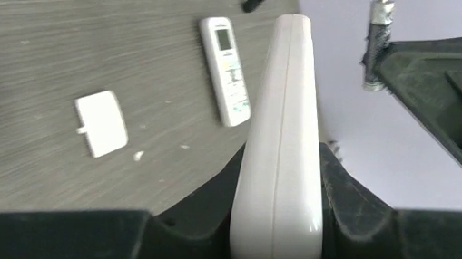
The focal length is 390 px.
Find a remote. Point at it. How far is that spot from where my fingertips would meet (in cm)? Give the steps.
Where the fingertips would meet: at (281, 147), depth ≈ 14.9 cm
Remote: at (223, 62), depth ≈ 46.9 cm
Ahead = object depth - fingertip depth = 46.9 - 14.9 = 32.0 cm
Right of the fingertips ≈ -7.5 cm
Down from the fingertips ≈ -6.2 cm
Total distance = √(ahead² + right² + down²) = √(32.0² + (-7.5)² + (-6.2)²) = 33.4 cm
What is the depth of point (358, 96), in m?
0.83
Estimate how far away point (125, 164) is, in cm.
34.0
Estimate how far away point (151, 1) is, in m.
0.40
